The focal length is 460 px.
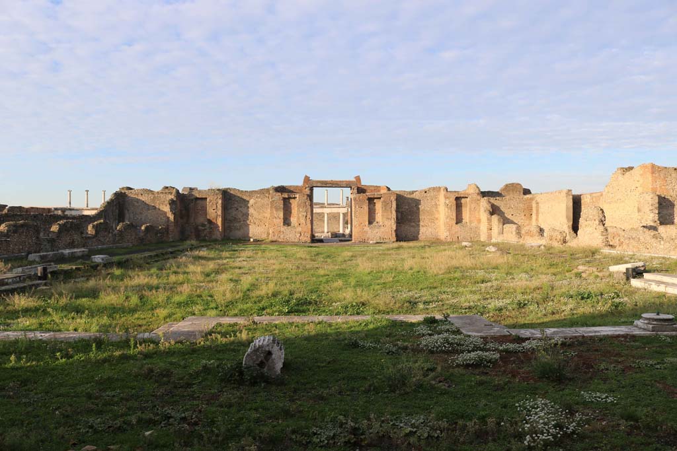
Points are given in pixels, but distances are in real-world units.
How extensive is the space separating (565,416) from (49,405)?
4850 millimetres

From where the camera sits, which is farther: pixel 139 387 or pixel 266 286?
pixel 266 286

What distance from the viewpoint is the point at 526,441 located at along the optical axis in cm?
362

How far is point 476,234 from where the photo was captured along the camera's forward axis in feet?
103

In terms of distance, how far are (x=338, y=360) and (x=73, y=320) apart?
5.39m

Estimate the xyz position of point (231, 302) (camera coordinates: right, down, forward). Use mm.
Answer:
(-2389, 1716, 10297)

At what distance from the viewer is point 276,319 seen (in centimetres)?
861

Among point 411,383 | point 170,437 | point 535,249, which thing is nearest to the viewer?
point 170,437

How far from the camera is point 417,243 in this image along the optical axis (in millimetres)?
29312

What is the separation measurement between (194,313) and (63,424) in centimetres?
512

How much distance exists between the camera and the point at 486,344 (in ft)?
21.3

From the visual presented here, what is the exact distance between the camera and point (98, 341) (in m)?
6.75

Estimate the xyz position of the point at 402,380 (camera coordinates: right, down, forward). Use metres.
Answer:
(0.69, 1.68, 4.96)

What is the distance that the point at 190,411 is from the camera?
440 centimetres

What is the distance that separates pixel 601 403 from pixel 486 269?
11339 mm

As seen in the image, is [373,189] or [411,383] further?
[373,189]

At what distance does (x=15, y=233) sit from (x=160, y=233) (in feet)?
40.2

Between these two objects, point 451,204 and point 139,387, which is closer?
point 139,387

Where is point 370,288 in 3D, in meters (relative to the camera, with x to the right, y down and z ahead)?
(0.83, 1.65, 11.97)

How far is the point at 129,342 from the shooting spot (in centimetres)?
679

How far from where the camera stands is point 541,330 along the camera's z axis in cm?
720

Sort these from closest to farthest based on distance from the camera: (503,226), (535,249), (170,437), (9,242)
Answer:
(170,437) → (9,242) → (535,249) → (503,226)

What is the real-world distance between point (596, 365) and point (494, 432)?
2346mm
